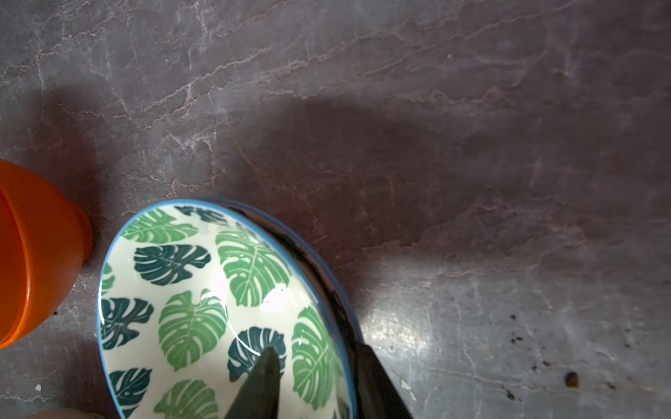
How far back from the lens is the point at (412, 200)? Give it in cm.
~14.5 cm
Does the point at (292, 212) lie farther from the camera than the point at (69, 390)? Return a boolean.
False
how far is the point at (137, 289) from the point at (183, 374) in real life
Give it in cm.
~5.0 cm
